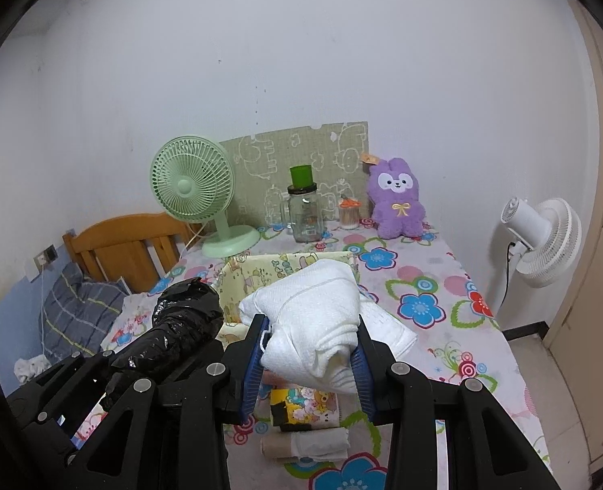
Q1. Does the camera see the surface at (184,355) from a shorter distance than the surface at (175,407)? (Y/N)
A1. N

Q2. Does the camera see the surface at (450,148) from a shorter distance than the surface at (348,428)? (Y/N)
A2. N

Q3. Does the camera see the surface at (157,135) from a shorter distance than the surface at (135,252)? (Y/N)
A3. Y

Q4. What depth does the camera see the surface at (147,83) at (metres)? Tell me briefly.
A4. It's roughly 0.582m from the lens.

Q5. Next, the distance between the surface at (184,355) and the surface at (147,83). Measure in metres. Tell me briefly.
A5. ~0.895m

